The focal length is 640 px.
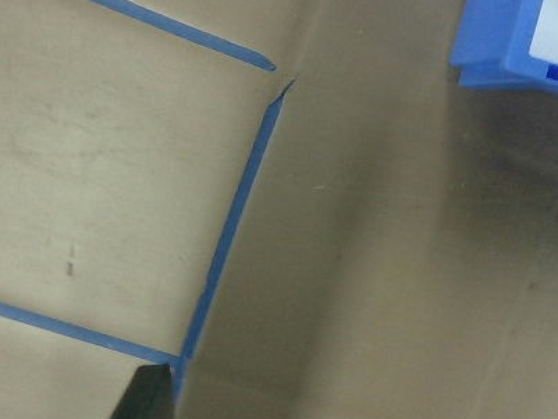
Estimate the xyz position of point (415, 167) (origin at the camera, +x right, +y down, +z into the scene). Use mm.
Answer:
(105, -32, 492)

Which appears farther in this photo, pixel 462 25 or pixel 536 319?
pixel 536 319

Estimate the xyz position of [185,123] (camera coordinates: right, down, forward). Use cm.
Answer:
(-6.9, -6.4, 47.6)

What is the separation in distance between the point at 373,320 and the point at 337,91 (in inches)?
7.17

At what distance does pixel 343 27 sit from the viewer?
0.471 metres

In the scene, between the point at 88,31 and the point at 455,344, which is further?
the point at 455,344

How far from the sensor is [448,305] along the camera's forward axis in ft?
1.683

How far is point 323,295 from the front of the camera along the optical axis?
1.656ft

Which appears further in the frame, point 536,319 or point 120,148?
point 536,319

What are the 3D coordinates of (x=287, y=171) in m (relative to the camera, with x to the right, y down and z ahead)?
(0.006, -0.029, 0.487)

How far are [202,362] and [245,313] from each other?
0.165 feet

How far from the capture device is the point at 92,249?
19.20 inches

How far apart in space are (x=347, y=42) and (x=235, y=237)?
16.9 cm

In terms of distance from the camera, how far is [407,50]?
476 mm

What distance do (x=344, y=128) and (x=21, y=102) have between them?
0.235 metres

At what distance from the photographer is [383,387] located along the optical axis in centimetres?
52.1

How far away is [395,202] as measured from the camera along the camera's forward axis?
496 millimetres

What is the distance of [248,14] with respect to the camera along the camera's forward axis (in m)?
0.465

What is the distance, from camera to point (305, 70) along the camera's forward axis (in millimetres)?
474

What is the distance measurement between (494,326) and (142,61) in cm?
34.3

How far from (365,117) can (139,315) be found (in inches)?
8.96
